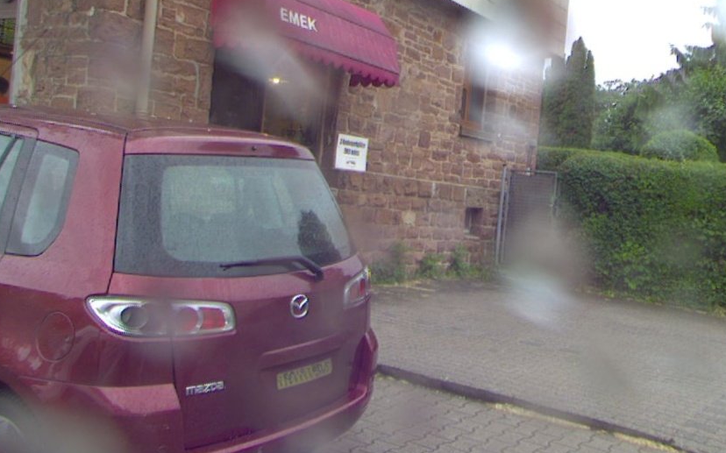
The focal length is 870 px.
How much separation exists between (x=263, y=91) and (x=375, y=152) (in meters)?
2.02

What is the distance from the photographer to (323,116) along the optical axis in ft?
34.8

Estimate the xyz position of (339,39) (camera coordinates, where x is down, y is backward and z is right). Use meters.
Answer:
(-1.88, -9.11, -0.22)

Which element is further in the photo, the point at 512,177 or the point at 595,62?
the point at 595,62

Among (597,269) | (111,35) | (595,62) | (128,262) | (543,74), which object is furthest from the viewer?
(595,62)

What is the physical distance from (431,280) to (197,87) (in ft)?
16.1

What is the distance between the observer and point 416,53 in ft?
38.8

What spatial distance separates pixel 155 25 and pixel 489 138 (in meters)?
6.80

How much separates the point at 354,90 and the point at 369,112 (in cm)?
42

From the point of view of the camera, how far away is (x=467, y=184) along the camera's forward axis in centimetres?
1321

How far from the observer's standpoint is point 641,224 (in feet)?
40.9

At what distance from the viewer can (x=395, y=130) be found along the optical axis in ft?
38.0

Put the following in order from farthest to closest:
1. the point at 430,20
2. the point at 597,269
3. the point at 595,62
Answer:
the point at 595,62 → the point at 597,269 → the point at 430,20

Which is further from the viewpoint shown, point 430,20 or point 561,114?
point 561,114

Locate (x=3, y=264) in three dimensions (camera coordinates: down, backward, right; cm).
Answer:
(15, -388, -151)

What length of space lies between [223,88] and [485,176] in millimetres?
5775

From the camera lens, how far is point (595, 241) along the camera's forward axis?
1283 centimetres

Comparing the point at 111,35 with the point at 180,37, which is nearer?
the point at 111,35

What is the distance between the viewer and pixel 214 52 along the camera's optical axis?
28.5 feet

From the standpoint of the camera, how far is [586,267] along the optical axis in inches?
509

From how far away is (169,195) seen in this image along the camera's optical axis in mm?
3124

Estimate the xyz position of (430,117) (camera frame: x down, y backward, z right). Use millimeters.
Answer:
(-1489, -12229, 988)

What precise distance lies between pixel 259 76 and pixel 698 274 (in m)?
6.79
